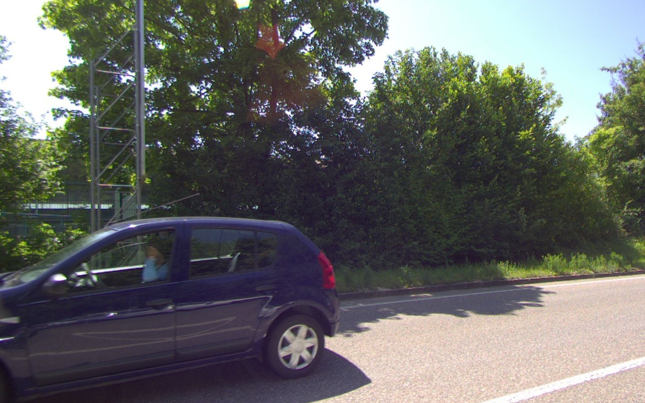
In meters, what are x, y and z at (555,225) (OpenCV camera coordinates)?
(9.75, 0.96, 17.39)

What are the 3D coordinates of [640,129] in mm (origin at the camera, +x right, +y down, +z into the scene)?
(15926, -3486, 20909)

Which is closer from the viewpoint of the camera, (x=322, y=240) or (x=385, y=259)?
(x=385, y=259)

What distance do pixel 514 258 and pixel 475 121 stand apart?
15.4ft

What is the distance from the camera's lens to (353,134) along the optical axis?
1274cm

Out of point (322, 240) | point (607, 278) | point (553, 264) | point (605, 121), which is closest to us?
point (322, 240)

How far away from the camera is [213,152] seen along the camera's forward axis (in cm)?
1130

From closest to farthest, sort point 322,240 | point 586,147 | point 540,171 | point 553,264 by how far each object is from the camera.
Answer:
point 322,240 → point 553,264 → point 540,171 → point 586,147

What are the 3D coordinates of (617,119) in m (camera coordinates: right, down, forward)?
(15.52, -4.14, 22.02)

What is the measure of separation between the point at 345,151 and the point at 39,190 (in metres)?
8.08

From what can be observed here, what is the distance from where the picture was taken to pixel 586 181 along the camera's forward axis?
1974cm

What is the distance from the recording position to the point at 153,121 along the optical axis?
37.0ft

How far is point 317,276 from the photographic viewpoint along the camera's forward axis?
4199 millimetres

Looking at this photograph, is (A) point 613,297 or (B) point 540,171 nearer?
(A) point 613,297

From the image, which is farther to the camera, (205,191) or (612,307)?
(205,191)

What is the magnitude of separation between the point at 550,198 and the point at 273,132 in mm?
10874

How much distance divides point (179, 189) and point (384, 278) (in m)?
6.74

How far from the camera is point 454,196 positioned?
1381 cm

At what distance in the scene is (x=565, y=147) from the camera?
17973mm

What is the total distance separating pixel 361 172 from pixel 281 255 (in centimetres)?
894

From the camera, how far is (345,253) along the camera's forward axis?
4.54 meters

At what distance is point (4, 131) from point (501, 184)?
569 inches

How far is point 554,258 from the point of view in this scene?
458 inches
